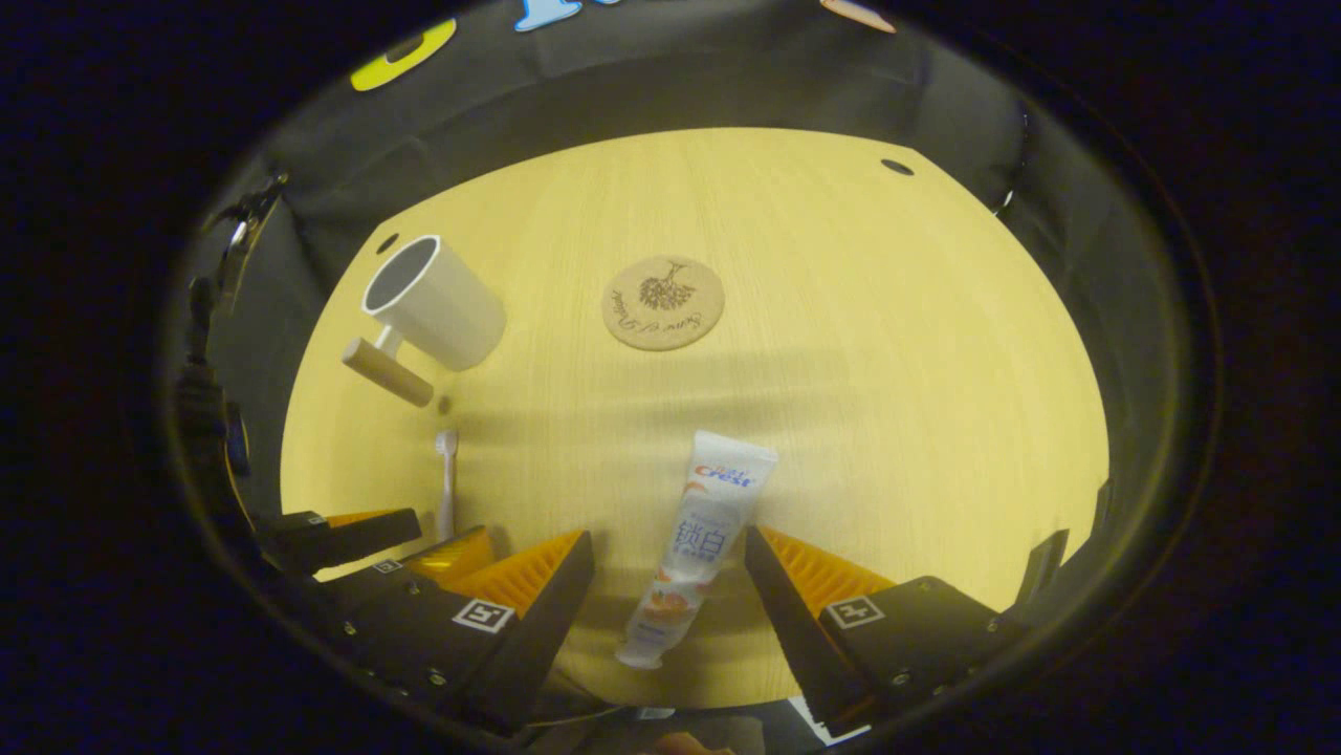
the coaster at (663, 302) aperture needed: 9 centimetres.
more distant of the coaster at (663, 302) / the white cup at (435, 307): The coaster.
the toothbrush at (444, 444) depth: 21 centimetres.
depth reading for the white toothpaste tube at (733, 465): 18 centimetres.
